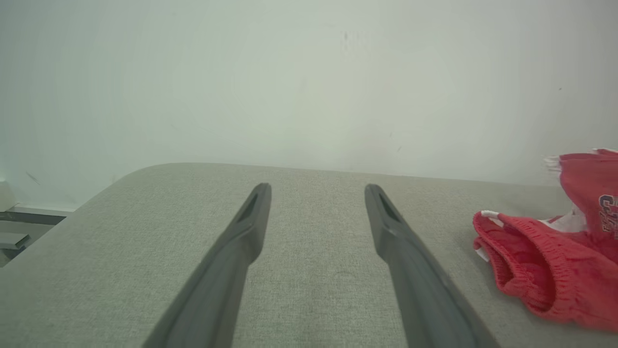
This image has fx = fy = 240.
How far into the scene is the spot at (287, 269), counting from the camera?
23.2 cm

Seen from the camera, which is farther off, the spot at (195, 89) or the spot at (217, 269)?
The spot at (195, 89)

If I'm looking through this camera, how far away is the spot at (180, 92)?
54.8 cm

